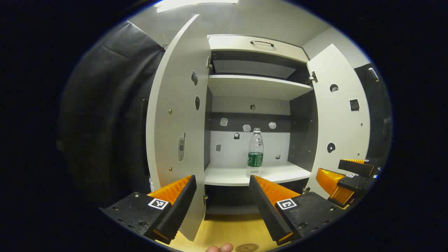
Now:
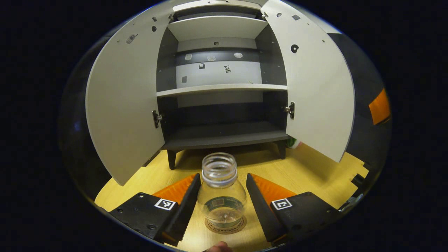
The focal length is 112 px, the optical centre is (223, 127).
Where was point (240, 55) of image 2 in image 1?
[274, 125]
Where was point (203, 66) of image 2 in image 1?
[237, 136]
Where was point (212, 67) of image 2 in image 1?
[247, 139]
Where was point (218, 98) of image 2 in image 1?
hidden
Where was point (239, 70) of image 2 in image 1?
[270, 143]
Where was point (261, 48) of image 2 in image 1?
[294, 118]
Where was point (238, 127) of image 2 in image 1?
hidden
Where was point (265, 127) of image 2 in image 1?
hidden
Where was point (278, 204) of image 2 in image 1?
on the gripper
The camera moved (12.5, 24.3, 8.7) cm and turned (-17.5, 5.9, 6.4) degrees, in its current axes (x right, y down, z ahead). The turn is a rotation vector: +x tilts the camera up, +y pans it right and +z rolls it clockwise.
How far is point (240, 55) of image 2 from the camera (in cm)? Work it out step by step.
Match in image 1: (274, 125)
Lens distortion: too large to triangulate
Estimated depth: about 51.7 cm
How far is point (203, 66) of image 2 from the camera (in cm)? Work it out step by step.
Match in image 1: (237, 136)
Lens distortion: too large to triangulate
Estimated depth: about 52.4 cm
